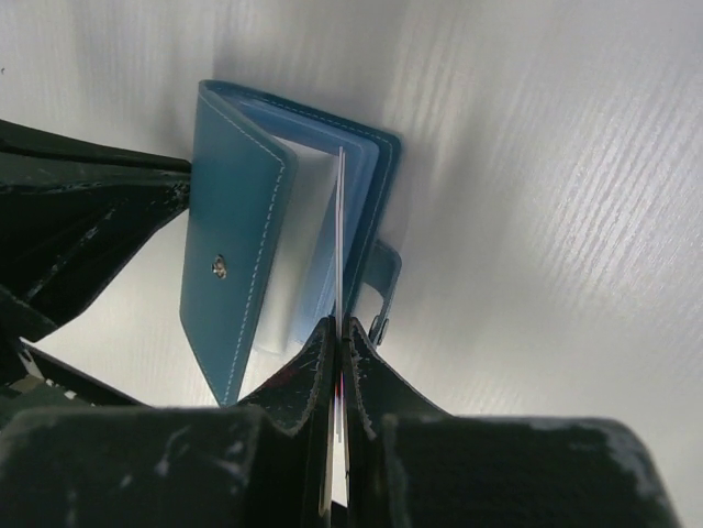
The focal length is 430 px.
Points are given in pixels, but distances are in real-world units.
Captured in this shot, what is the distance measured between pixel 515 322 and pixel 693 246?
0.063 meters

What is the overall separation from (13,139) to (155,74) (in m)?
0.066

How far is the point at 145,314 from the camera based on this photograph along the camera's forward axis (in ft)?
0.788

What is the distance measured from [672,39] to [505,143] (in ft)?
0.167

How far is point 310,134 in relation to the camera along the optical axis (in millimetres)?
149

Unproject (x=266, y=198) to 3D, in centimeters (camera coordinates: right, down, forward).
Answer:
(-2.5, -2.0, 12.4)

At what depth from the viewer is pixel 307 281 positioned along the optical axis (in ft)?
0.518

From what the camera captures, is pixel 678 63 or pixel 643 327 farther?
pixel 643 327

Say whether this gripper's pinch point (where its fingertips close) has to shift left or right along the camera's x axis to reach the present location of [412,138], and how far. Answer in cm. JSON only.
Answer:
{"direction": "right", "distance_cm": 2.6}

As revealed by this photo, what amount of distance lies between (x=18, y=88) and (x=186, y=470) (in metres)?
0.252

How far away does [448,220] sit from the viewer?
0.531 ft

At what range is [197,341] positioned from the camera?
0.592ft

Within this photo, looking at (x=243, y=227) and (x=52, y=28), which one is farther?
(x=52, y=28)

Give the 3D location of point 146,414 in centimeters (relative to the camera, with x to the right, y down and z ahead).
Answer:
(-1.6, 1.1, 3.3)

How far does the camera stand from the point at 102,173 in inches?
5.83

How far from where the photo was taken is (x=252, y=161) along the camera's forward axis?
13.1 centimetres

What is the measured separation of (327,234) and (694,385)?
0.144 meters

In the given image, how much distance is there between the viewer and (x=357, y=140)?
14.9 centimetres

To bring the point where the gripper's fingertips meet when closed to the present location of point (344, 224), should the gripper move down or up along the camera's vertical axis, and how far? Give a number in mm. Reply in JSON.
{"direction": "up", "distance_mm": 35}

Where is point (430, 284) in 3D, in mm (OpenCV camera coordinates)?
(32, 7, 175)

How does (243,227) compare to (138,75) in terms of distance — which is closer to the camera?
(243,227)

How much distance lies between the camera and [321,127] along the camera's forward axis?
15.2 cm

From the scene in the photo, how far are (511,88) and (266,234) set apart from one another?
0.091 meters

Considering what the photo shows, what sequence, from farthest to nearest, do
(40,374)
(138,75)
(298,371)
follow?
(138,75) → (40,374) → (298,371)

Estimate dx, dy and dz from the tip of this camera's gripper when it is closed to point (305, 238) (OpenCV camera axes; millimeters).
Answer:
(-12, -31, 3)

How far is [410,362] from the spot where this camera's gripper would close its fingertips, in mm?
58

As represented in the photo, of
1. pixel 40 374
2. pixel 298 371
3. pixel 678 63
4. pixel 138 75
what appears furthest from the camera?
pixel 138 75
